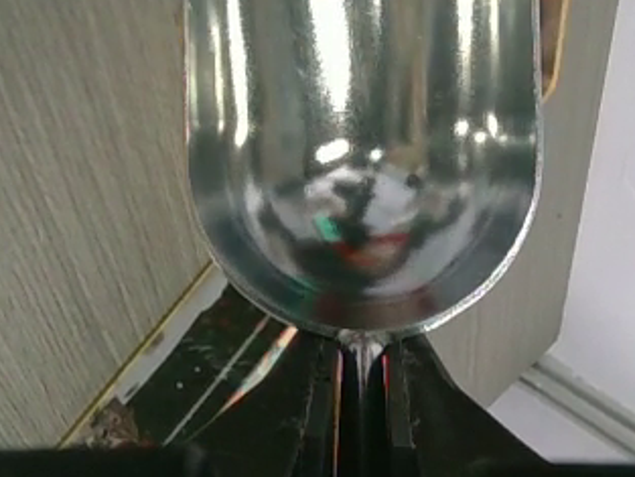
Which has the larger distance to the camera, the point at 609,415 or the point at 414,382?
the point at 609,415
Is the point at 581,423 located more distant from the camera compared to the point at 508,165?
yes
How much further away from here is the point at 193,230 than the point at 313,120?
about 9.2 in
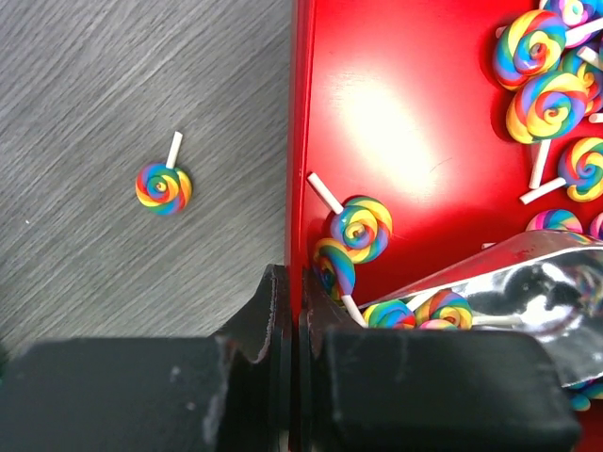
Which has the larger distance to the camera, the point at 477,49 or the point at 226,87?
the point at 226,87
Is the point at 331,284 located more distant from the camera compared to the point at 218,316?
no
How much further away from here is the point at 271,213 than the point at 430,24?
about 1.6 in
